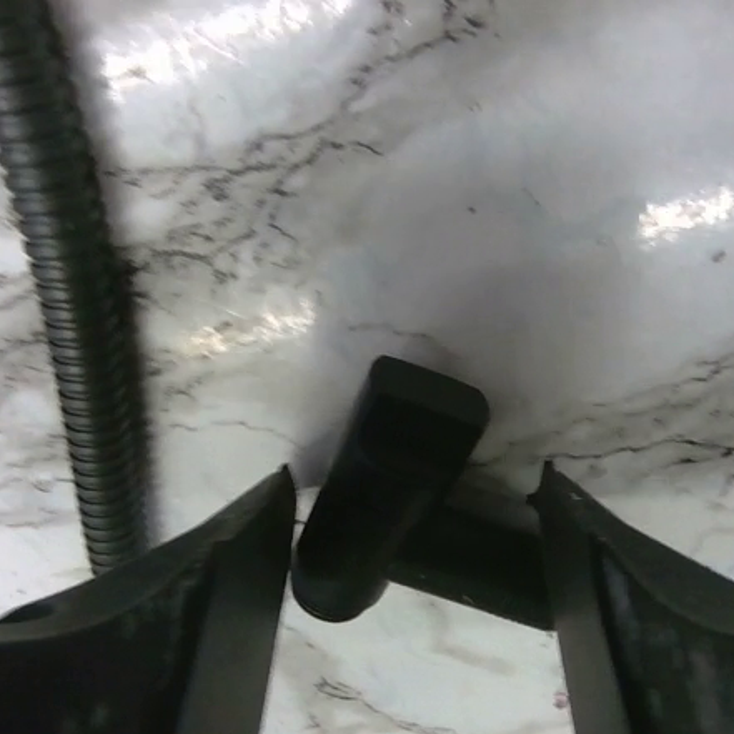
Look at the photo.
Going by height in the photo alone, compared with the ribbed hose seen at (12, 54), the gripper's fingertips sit lower.
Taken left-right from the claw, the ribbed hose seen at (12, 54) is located 6.4 centimeters to the left.
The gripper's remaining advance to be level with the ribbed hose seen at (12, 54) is 3.1 centimeters.
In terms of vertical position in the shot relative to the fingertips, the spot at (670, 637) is further down.
